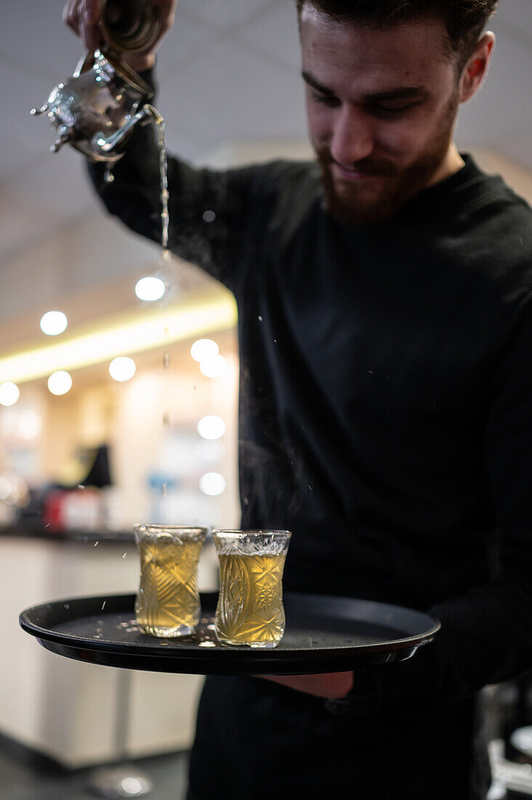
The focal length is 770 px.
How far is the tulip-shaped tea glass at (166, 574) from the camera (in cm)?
91.3
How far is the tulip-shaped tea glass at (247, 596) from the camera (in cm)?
85.4
